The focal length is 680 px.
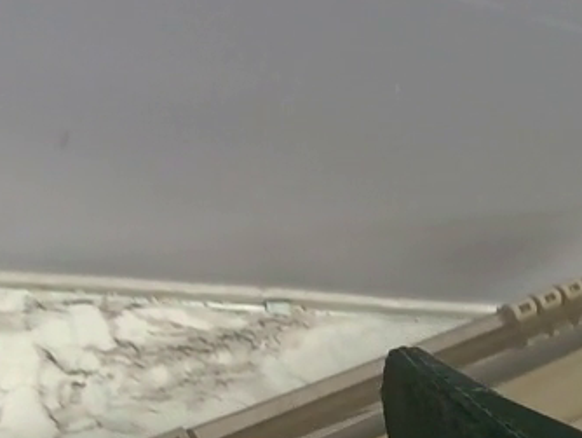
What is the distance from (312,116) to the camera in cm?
27.2

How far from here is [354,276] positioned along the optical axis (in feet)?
1.419

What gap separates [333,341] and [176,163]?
19.0 cm

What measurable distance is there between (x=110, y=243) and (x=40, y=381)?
0.083 m

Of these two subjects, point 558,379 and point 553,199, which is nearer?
point 558,379

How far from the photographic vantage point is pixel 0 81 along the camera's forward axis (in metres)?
0.231

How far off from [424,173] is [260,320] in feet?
0.493

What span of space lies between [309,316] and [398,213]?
110 mm

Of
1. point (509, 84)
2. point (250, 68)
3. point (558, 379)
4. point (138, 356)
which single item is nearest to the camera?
point (558, 379)

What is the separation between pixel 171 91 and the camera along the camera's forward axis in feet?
0.815

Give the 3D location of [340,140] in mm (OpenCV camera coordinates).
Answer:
(20, -32, 291)

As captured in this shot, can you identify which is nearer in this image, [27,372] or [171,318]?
[27,372]

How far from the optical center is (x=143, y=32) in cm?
21.9

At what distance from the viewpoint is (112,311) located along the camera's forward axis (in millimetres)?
382

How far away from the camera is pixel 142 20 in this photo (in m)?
0.214

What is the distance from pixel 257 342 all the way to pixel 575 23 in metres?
0.249

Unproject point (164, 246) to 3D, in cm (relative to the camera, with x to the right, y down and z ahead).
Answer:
(-6.9, 1.5, 36.8)

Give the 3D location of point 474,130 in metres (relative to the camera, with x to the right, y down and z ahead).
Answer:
(0.075, -0.036, 0.295)

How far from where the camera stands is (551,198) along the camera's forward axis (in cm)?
35.8

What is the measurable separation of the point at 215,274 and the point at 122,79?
0.187 meters

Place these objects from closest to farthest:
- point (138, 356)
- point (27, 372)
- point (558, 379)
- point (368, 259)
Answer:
point (558, 379) → point (27, 372) → point (138, 356) → point (368, 259)

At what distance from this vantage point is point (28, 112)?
249 millimetres

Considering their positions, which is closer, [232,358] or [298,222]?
[298,222]
